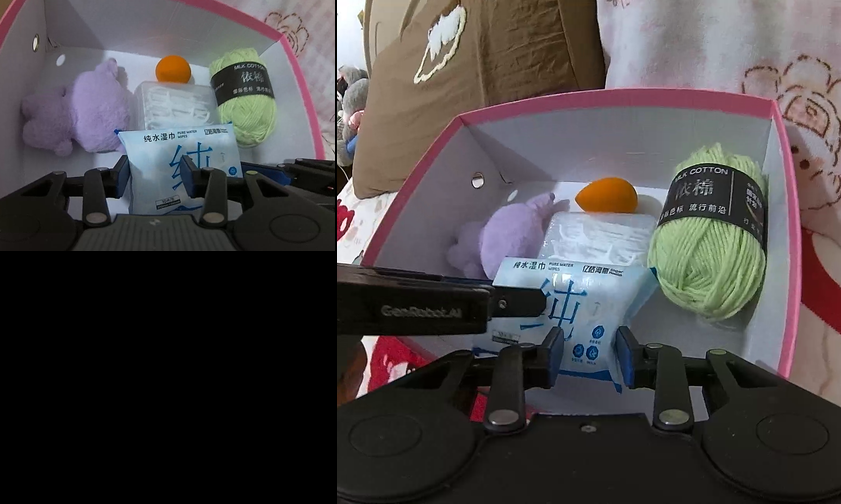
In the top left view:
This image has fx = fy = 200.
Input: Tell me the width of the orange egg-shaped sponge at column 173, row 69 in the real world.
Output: I'd say 4.0 centimeters.
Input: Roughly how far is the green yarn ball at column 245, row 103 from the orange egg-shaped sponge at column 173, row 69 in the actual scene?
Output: It comes to 8.5 centimeters.
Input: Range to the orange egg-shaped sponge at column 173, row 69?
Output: Its depth is about 20.8 centimeters.
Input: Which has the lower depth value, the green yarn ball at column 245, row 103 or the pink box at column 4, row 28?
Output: The pink box is closest.
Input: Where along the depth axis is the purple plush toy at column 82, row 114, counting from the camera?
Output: The depth is 15.9 centimeters.
